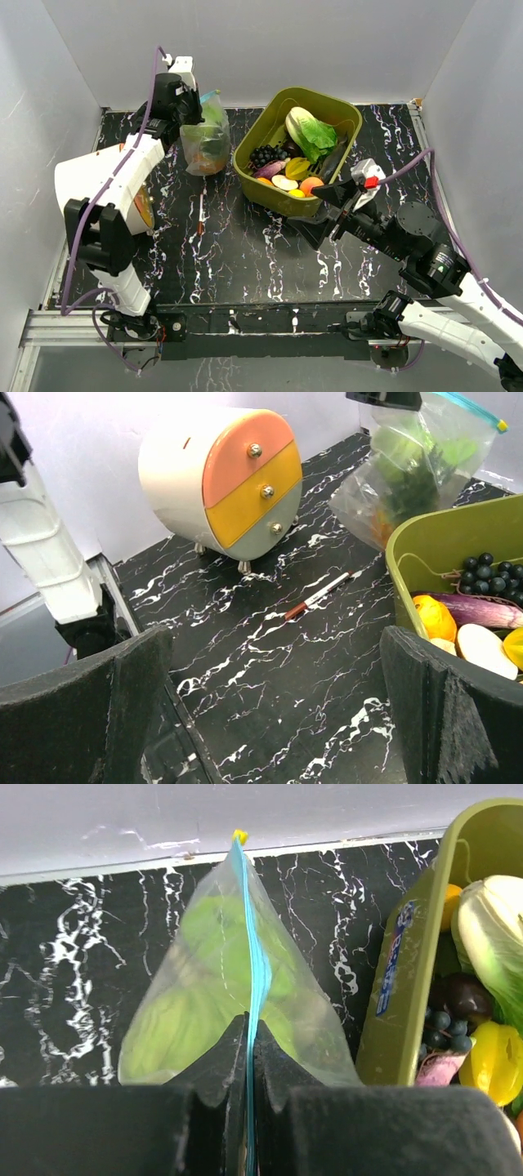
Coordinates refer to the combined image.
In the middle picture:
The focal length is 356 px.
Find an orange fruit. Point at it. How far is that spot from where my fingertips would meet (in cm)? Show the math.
Where the fingertips would meet: at (275, 632), depth ≈ 14.9 cm
Orange fruit: at (436, 619), depth ≈ 41.0 cm
Forward = object depth - fingertip depth = 41.0 - 14.9 = 26.1 cm
Right of the fingertips ≈ 17.1 cm
Down from the fingertips ≈ 1.5 cm
Straight-line distance = √(forward² + right² + down²) = √(26.1² + 17.1² + 1.5²) = 31.2 cm
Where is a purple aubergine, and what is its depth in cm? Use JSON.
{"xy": [480, 611], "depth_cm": 44.8}
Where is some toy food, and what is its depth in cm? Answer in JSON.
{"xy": [407, 474], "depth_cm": 44.9}
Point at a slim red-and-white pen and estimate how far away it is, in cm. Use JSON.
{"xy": [316, 595], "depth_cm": 59.0}
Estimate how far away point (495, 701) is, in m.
0.069
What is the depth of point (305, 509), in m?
0.760
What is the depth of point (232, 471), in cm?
51.9
